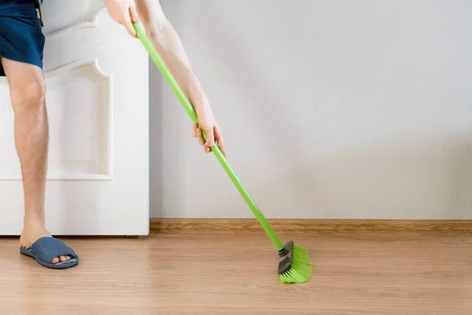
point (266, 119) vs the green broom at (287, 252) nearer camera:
The green broom at (287, 252).
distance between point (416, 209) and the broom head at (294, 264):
81 cm.
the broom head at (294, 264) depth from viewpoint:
273 cm.
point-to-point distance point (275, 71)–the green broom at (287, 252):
82 cm.
